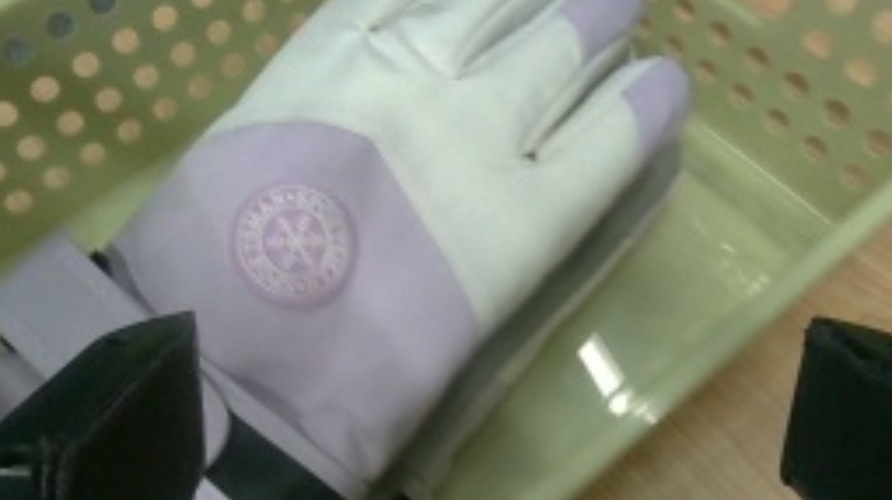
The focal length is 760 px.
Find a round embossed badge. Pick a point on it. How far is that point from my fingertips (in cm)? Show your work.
Where the fingertips would meet: at (478, 368), depth ≈ 11.2 cm
Round embossed badge: at (292, 229), depth ≈ 18.3 cm
Forward = object depth - fingertip depth = 18.3 - 11.2 = 7.1 cm
Right of the fingertips ≈ -3.9 cm
Down from the fingertips ≈ -2.9 cm
Distance = √(forward² + right² + down²) = √(7.1² + (-3.9)² + (-2.9)²) = 8.6 cm
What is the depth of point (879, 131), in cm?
21.7
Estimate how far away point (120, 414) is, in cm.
7.0
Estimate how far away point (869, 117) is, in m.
0.217
